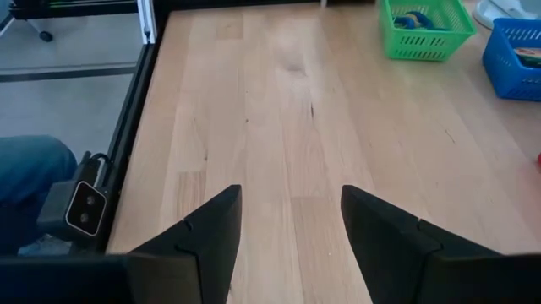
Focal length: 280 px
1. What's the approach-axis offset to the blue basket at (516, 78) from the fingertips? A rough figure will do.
about 26 centimeters
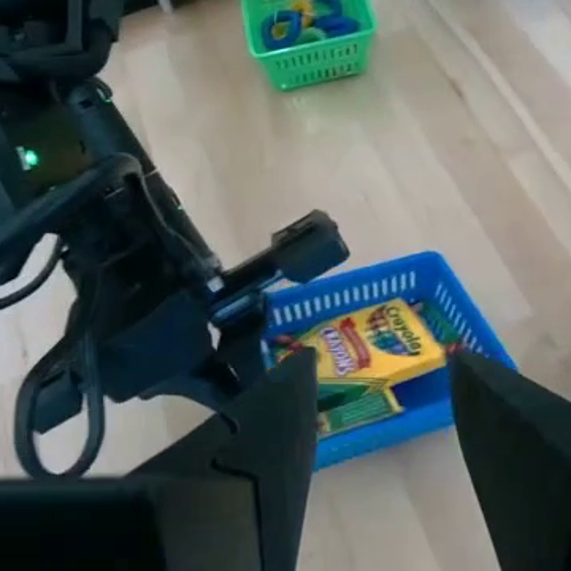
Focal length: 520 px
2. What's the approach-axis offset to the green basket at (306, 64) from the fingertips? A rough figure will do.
about 41 centimeters
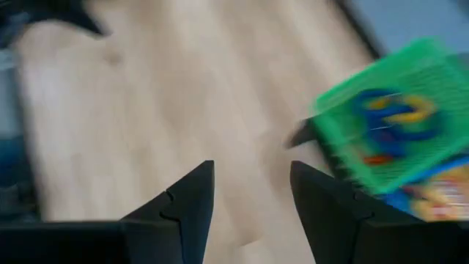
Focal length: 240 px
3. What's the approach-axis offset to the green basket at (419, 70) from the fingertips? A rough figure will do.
about 23 centimeters
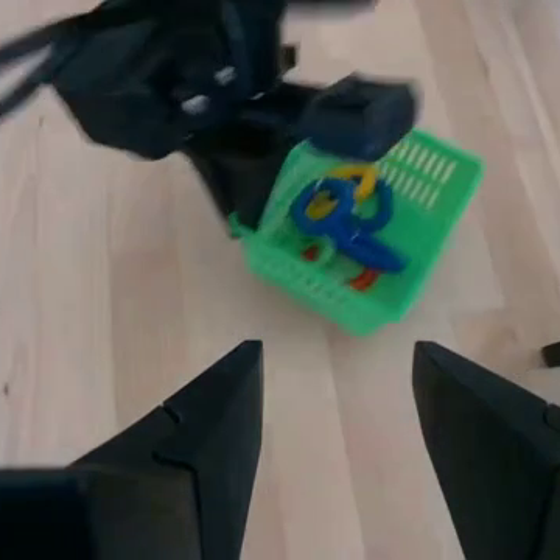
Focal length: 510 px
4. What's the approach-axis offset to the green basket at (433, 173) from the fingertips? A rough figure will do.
about 25 centimeters
